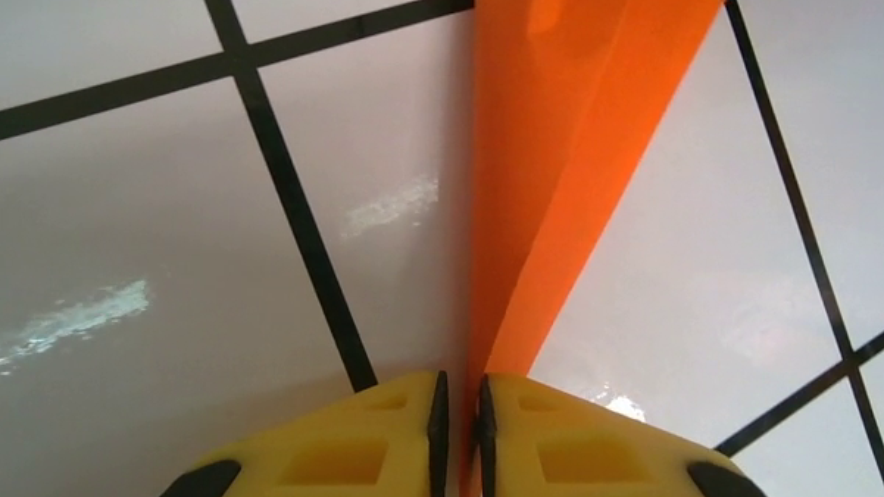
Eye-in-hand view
how far is the orange paper at column 592, row 30 away from the gripper tips
A: 6.6 centimeters B: 9.8 centimeters C: 22.2 centimeters D: 14.8 centimeters
=> A
